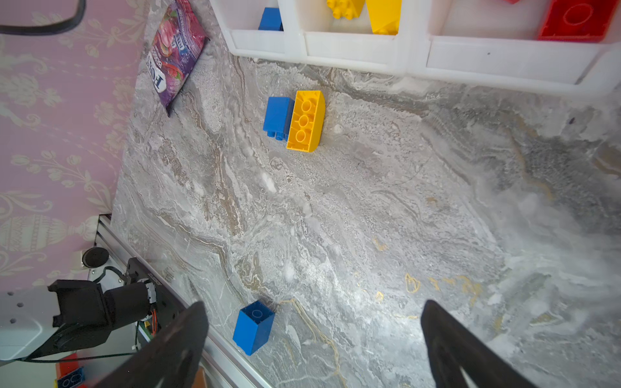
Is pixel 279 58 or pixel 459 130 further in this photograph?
pixel 279 58

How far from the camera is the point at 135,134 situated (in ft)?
1.620

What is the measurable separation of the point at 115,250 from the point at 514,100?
743mm

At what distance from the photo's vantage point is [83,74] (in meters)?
0.483

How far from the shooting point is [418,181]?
20.8 cm

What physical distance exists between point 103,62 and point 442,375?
2.486ft

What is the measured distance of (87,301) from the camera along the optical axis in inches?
12.90

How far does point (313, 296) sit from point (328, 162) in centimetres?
14.7

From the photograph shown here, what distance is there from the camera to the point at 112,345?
0.493 meters

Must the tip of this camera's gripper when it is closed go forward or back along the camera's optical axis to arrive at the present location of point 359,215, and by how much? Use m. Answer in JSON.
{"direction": "forward", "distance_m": 0.139}

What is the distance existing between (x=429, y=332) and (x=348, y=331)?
0.169 m

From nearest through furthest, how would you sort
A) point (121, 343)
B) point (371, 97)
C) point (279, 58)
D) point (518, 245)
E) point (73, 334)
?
point (518, 245), point (371, 97), point (279, 58), point (73, 334), point (121, 343)

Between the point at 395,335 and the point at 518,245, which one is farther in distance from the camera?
the point at 395,335

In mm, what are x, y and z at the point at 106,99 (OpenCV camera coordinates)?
(-494, -205, 525)

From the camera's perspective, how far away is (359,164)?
0.237m

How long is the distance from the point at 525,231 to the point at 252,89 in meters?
0.341

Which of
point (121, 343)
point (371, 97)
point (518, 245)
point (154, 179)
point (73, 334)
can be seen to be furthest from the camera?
point (121, 343)

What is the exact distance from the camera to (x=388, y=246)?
0.715 feet

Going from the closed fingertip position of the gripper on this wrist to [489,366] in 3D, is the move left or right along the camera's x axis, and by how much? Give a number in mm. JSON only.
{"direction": "right", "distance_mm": 50}

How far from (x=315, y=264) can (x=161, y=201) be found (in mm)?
349

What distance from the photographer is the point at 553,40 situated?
14.9 centimetres

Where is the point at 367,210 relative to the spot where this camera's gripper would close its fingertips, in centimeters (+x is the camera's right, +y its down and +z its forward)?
(6.0, -3.1, 13.5)

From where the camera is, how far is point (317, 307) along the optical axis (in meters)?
0.253

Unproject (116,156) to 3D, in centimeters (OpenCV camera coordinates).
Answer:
(-50.6, -8.1, 56.9)

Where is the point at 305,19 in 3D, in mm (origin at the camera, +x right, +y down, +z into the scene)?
(-5, -162, 221)

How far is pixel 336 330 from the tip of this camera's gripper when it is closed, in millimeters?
174

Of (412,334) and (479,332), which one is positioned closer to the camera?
(479,332)
